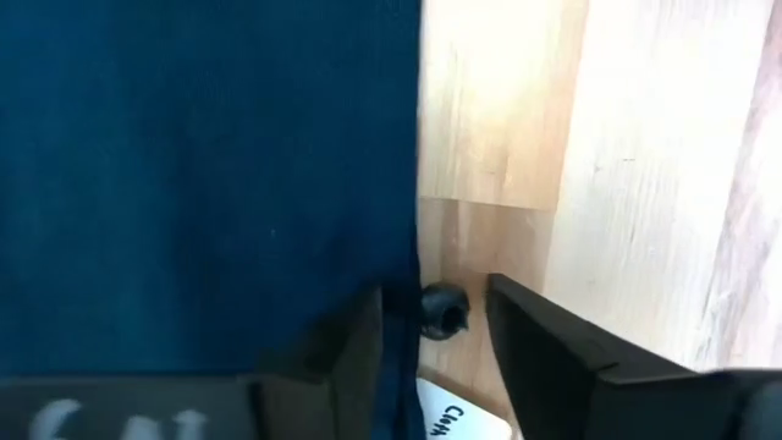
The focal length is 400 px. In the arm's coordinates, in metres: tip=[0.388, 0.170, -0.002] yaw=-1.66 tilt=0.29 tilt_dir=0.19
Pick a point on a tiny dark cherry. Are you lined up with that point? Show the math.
Tiny dark cherry: at (442, 309)
Spot straight below the gripper: (431, 292)
Error right in the image: about 0.002 m
Error up in the image: about -0.003 m
Image right, in the arm's axes = (cos(yaw), sin(yaw)) = (cos(-1.66), sin(-1.66)) = (-0.089, -0.996)
Image up, in the arm's axes = (-sin(yaw), cos(yaw)) = (0.996, -0.089)
Move = error right * image right + error up * image up = 0.002 * (-0.089, -0.996) + (-0.003) * (0.996, -0.089) = (-0.003, -0.002) m
New position = tip + move = (0.388, 0.170) + (-0.003, -0.002) = (0.385, 0.168) m
Distance to move = sqrt((-0.003)^2 + (-0.002)^2) = 0.004 m
Lined up (within 0.02 m)? 0.004 < 0.02, so yes
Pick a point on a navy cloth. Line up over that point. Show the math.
Navy cloth: at (209, 171)
Spot straight below the gripper: (431, 292)
Error right in the image: about -0.059 m
Error up in the image: about 0.034 m
Image right, in the arm's axes = (cos(yaw), sin(yaw)) = (cos(-1.66), sin(-1.66)) = (-0.089, -0.996)
Image up, in the arm's axes = (-sin(yaw), cos(yaw)) = (0.996, -0.089)
Move = error right * image right + error up * image up = -0.059 * (-0.089, -0.996) + 0.034 * (0.996, -0.089) = (0.039, 0.056) m
New position = tip + move = (0.388, 0.170) + (0.039, 0.056) = (0.427, 0.226) m
Distance to move = sqrt(0.039^2 + 0.056^2) = 0.068 m
Lined up to begin with (within 0.02 m)? 0.068 >= 0.02, so no
